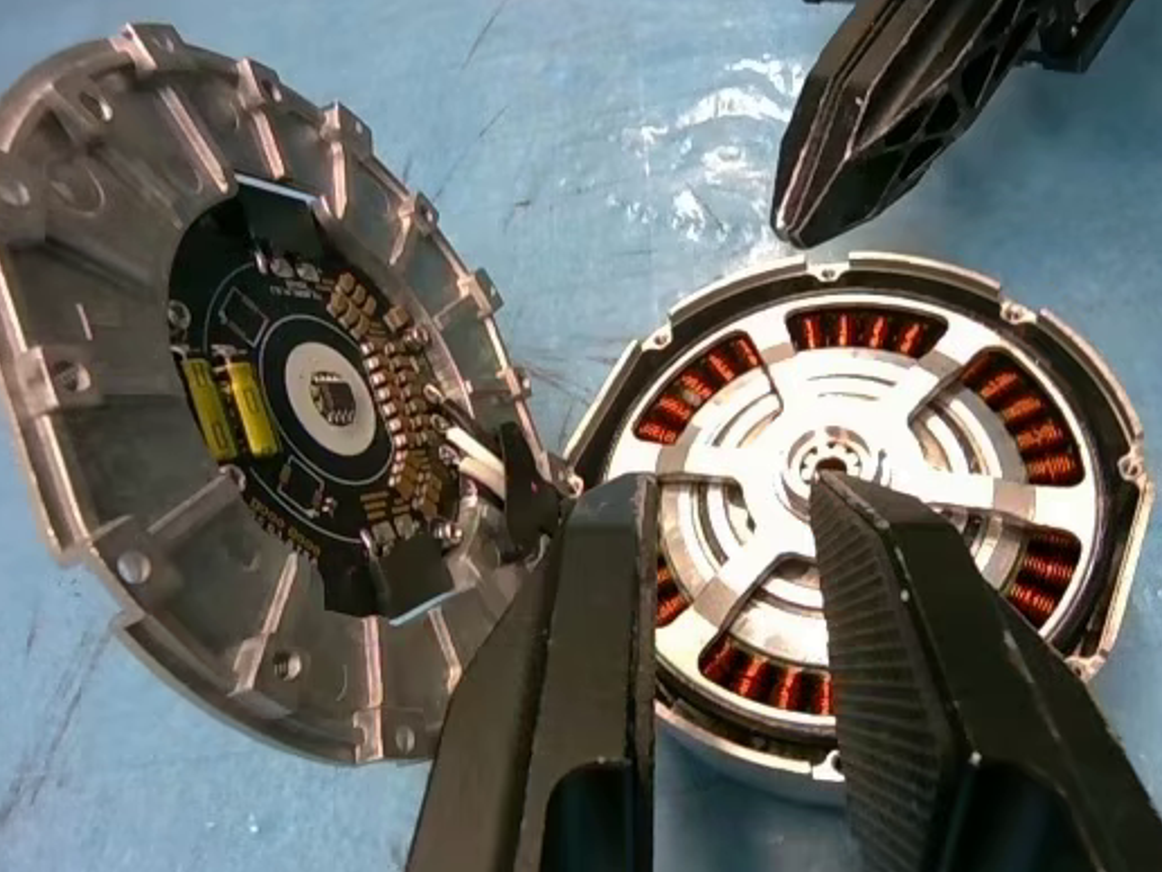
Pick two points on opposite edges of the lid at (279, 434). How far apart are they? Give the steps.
Actual size ≈ 8.7 cm
Endpoints: (146, 25), (383, 755)
Size in the image = √((383 − 146)² + (755 − 25)²) = 768 px
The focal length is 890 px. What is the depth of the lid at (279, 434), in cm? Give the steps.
Depth = focal length × actual size / size in the image = 890 × 8.7 / 768 = 10.1 cm
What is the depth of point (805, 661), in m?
0.13
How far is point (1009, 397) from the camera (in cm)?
14.8
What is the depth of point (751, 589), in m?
0.14
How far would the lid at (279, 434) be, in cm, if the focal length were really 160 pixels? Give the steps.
Depth = focal length × actual size / size in the image = 160 × 8.7 / 768 = 1.8 cm
